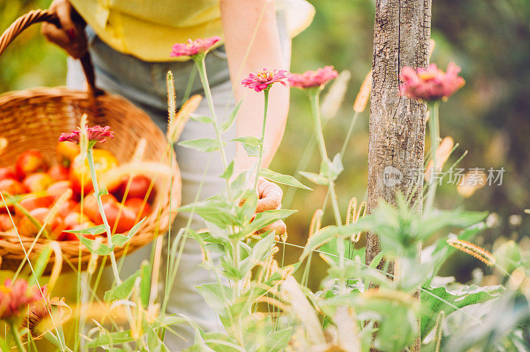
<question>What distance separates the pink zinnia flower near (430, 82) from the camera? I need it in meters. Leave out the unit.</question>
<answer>0.500</answer>
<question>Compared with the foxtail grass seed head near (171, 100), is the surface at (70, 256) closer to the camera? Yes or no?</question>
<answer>No.</answer>
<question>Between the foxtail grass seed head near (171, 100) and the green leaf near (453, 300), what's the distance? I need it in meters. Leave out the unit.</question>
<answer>0.402</answer>
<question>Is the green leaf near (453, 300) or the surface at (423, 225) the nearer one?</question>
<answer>surface at (423, 225)</answer>
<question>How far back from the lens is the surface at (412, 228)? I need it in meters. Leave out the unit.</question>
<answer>0.466</answer>
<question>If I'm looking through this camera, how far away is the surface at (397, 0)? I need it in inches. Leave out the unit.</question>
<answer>25.9</answer>
